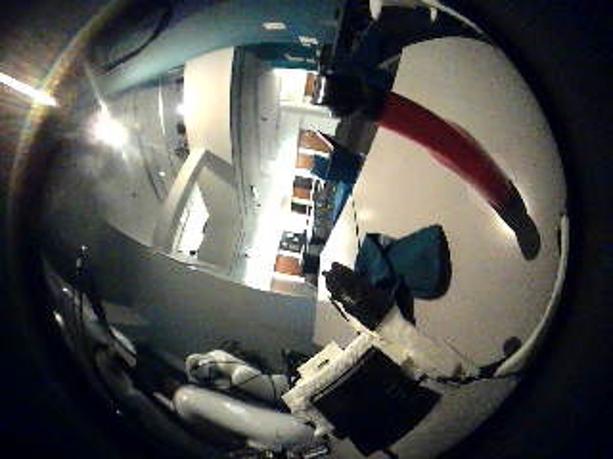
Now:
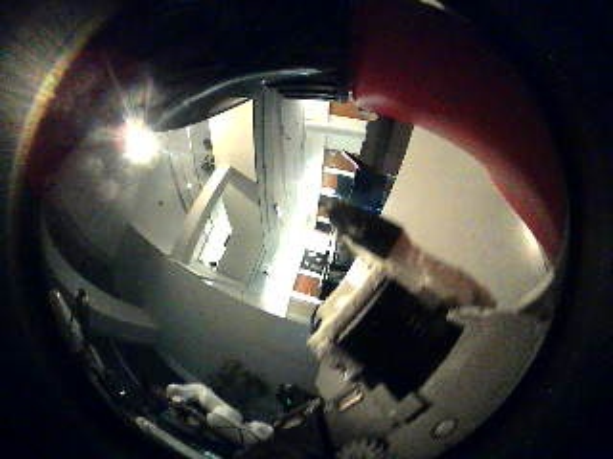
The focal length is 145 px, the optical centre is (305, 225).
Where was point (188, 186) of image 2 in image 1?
[161, 174]
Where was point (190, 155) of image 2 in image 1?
[162, 142]
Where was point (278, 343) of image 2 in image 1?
[269, 318]
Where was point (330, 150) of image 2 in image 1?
[305, 130]
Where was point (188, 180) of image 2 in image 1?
[161, 168]
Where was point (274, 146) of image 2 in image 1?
[250, 129]
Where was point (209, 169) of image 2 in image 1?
[183, 154]
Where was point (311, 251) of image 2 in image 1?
[289, 232]
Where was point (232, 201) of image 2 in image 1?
[208, 186]
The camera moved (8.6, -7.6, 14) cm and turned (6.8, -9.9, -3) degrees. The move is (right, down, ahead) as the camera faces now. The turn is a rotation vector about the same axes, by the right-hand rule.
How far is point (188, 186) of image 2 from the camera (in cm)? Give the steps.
Match in image 1: (161, 174)
Lens distortion: too large to triangulate
Depth by eye ≈ 383.6 cm
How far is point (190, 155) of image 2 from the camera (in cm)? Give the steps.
Match in image 1: (162, 142)
Lens distortion: too large to triangulate
Depth by eye ≈ 334.0 cm
